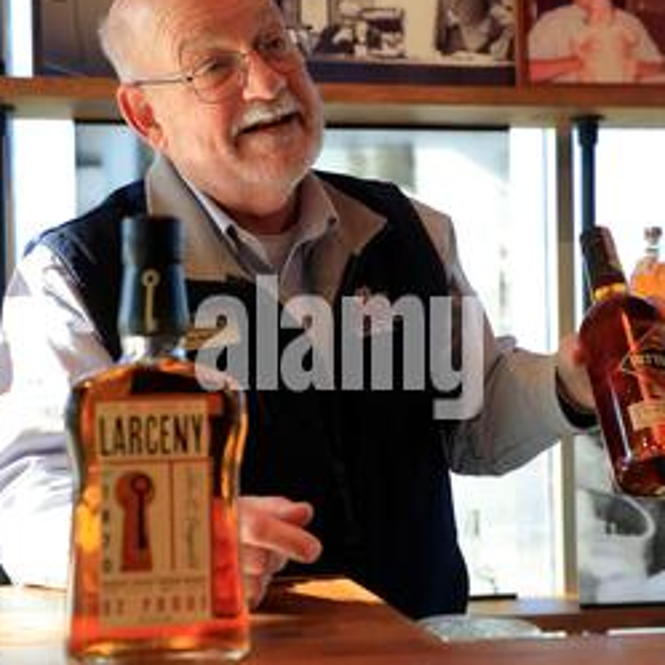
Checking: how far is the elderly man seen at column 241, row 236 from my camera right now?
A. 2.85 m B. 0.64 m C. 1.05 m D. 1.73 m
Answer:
D
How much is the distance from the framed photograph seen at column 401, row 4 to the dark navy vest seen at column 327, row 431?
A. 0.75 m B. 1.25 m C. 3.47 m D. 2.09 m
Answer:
A
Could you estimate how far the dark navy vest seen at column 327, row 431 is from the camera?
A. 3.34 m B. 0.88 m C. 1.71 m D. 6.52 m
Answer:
C
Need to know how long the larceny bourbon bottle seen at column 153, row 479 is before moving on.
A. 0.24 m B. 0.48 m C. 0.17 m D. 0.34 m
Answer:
A
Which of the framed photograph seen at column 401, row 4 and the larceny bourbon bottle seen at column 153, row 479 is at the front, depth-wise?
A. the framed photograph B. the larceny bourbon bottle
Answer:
B
